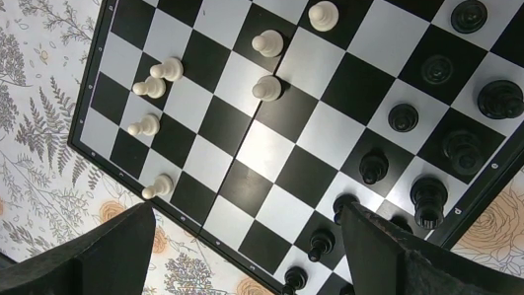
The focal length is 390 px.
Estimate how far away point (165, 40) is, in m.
0.264
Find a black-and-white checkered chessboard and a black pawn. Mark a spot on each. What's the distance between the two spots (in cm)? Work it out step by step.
Black-and-white checkered chessboard: at (260, 171), depth ≈ 26.1 cm
Black pawn: at (295, 276), depth ≈ 26.4 cm
Offset across the image ≈ 7.6 cm
Depth offset = 26.4 - 26.1 = 0.3 cm
Straight-line distance = √(offset across the image² + depth offset²) = √(7.6² + 0.3²) = 7.6 cm
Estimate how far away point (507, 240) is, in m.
0.225
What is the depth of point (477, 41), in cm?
19.2
